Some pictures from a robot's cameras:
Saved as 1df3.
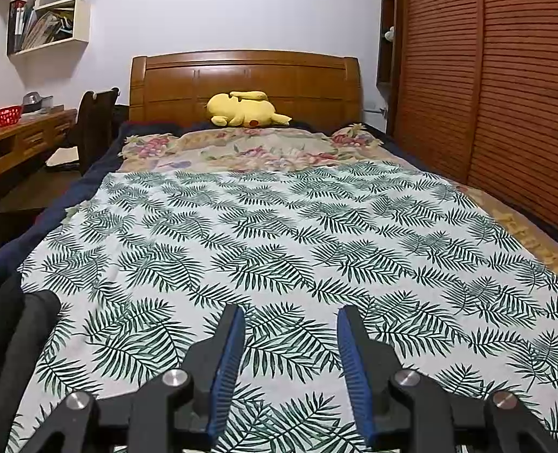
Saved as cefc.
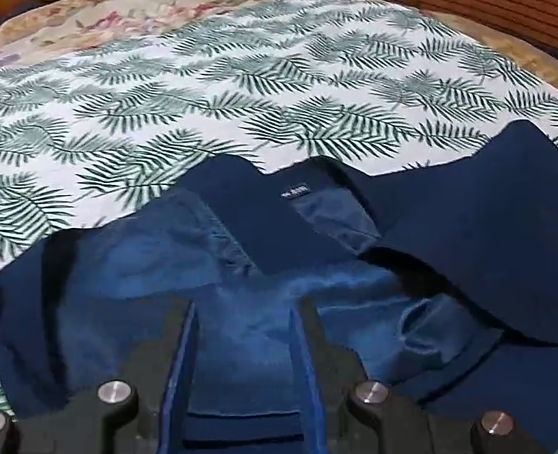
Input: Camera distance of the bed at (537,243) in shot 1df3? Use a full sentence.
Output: From the look of it, the bed at (537,243) in shot 1df3 is 63.4 centimeters from the camera.
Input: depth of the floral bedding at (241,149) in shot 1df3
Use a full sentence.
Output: The floral bedding at (241,149) in shot 1df3 has a depth from the camera of 158.1 centimeters.
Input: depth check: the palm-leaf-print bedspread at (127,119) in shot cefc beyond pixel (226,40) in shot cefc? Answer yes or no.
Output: No.
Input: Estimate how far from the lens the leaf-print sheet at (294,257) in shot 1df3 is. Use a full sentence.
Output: From the lens, the leaf-print sheet at (294,257) in shot 1df3 is about 67.3 centimeters away.
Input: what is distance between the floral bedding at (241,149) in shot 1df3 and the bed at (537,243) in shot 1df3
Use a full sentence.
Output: In the real scene, the floral bedding at (241,149) in shot 1df3 and the bed at (537,243) in shot 1df3 are separated by 132.0 centimeters, point to point.
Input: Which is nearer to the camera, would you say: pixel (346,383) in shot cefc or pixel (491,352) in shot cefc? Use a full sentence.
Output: Of pixel (491,352) in shot cefc and pixel (346,383) in shot cefc, the one nearer the lens is pixel (346,383) in shot cefc.
